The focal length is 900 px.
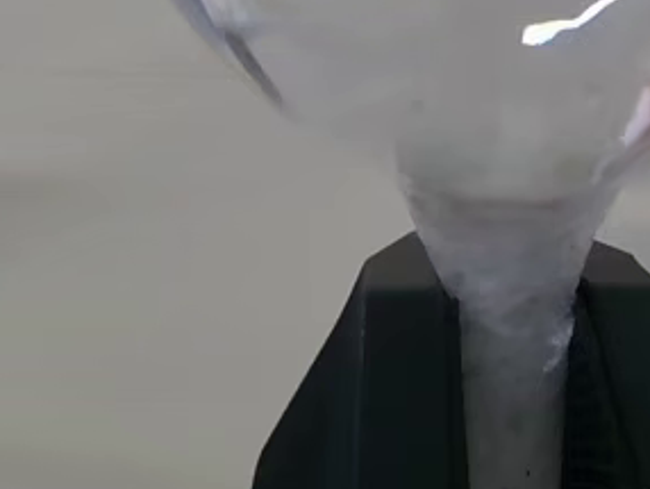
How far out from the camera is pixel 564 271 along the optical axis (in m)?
0.073

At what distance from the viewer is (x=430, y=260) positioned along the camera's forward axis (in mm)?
77

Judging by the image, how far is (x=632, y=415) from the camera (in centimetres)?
6.4

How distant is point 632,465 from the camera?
0.062 metres

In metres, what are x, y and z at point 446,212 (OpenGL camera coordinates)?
(0.010, 0.003, -0.072)

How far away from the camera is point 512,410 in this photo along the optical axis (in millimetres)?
75

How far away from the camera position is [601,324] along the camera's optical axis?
7.0 centimetres

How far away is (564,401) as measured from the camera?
0.246 ft

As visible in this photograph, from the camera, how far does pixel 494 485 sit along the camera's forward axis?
77 mm

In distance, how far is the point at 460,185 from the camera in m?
0.071
